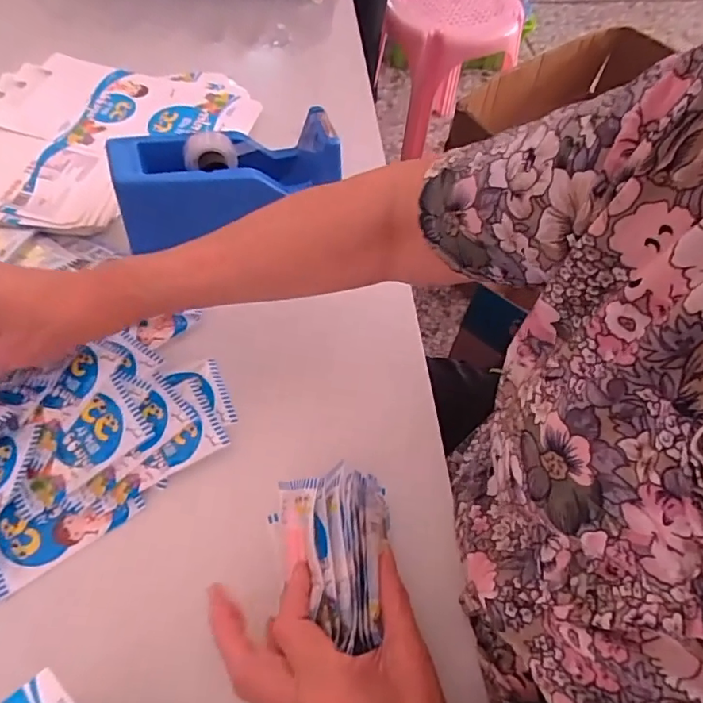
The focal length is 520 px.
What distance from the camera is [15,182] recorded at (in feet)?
1.687

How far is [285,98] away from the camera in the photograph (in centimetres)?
71.5

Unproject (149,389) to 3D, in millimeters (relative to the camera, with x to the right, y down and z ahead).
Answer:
(-156, 29, 403)

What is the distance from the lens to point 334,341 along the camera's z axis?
472 millimetres

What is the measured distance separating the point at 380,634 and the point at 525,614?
85mm

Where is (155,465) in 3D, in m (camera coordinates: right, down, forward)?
(-0.143, 0.083, 0.383)

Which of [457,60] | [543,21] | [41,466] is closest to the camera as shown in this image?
[41,466]

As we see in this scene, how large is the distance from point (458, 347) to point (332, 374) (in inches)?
15.85

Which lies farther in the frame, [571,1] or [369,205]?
[571,1]

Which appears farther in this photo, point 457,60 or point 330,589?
point 457,60

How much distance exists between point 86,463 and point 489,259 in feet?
1.019

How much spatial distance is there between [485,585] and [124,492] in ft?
0.830

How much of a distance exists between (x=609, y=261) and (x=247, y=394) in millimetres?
309

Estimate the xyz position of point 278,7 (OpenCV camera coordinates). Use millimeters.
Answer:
(-102, -484, 736)

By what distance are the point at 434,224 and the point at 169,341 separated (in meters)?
0.258

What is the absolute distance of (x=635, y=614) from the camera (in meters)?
0.214

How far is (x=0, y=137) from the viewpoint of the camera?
0.540 metres

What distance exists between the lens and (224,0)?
767 mm

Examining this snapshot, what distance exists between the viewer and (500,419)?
1.123ft

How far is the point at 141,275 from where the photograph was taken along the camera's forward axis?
0.350m

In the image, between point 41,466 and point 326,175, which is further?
point 326,175

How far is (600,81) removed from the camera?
1206mm

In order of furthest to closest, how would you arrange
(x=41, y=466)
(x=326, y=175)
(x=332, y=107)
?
(x=332, y=107) > (x=326, y=175) > (x=41, y=466)
